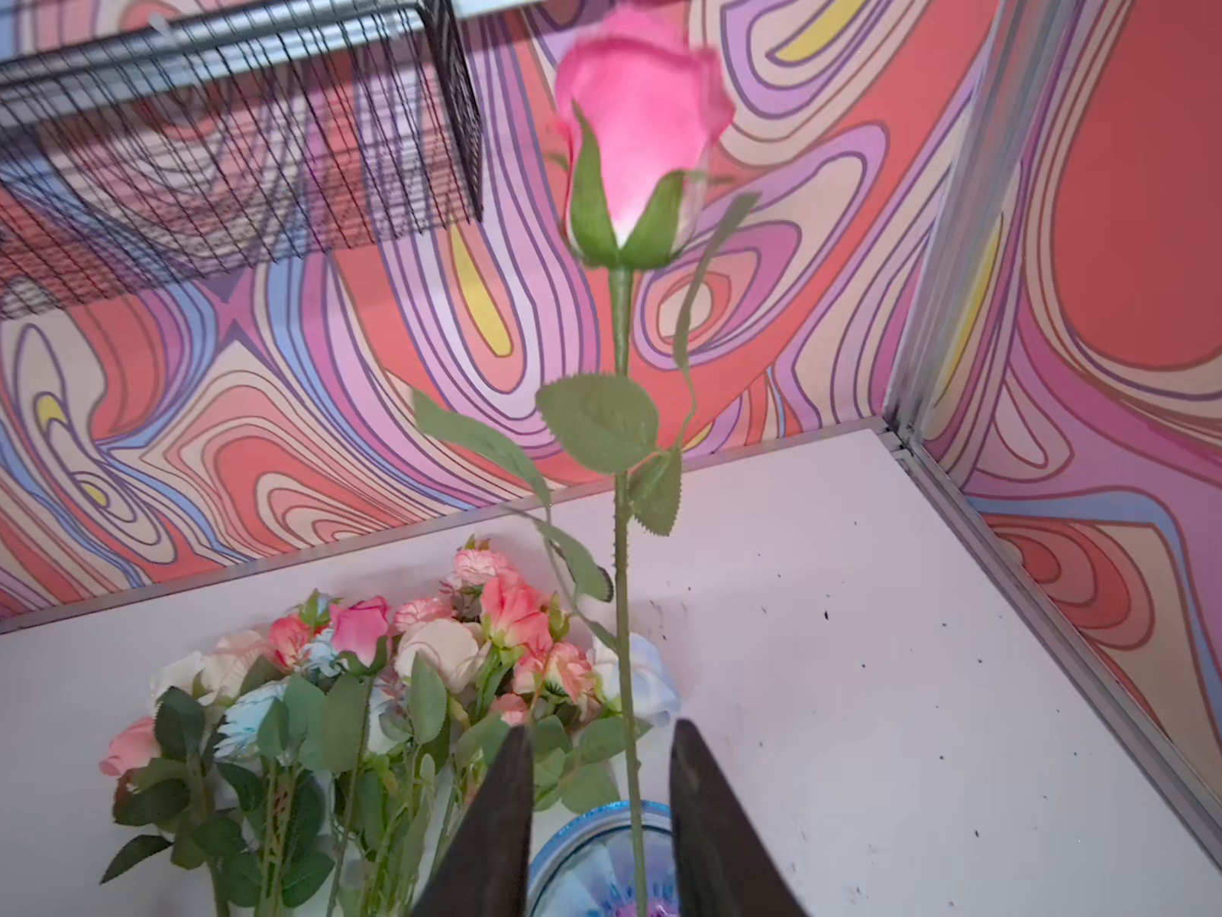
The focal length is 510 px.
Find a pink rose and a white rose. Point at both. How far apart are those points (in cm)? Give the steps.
Pink rose: pixel (135, 746), depth ≈ 45.3 cm
White rose: pixel (441, 638), depth ≈ 41.9 cm
Difference across the image ≈ 29.8 cm
Depth difference = 45.3 − 41.9 = 3.4 cm
Straight-line distance = √(difference across the image² + depth difference²) = √(29.8² + 3.4²) = 30.0 cm
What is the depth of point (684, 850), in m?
0.075
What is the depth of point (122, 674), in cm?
56.0
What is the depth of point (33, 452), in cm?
53.1
